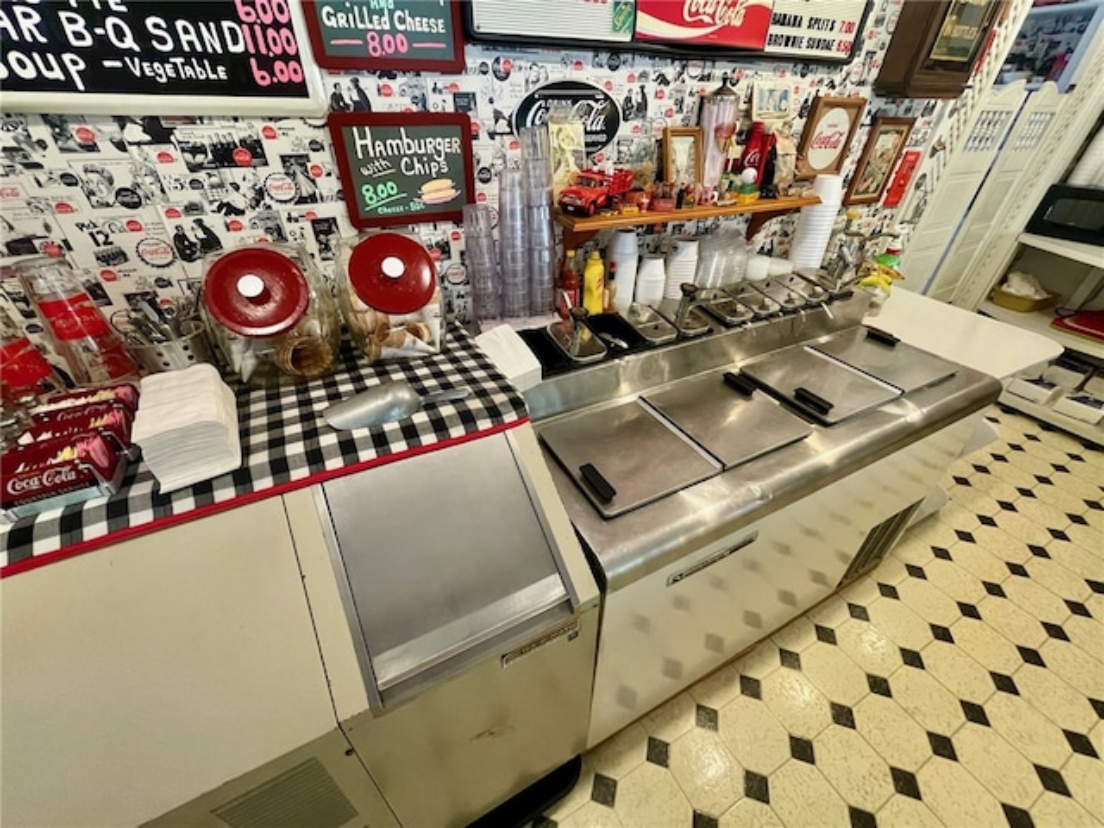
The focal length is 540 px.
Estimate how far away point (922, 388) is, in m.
1.506
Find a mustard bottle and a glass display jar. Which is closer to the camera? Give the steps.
Mustard bottle: at (594, 283), depth ≈ 148.0 cm
Glass display jar: at (271, 314), depth ≈ 102.5 cm
Comparison: 102.5 < 148.0
Answer: glass display jar
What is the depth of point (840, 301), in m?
1.781
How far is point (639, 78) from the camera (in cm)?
136.2
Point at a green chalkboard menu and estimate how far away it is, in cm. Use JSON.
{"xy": [404, 166], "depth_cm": 121.1}
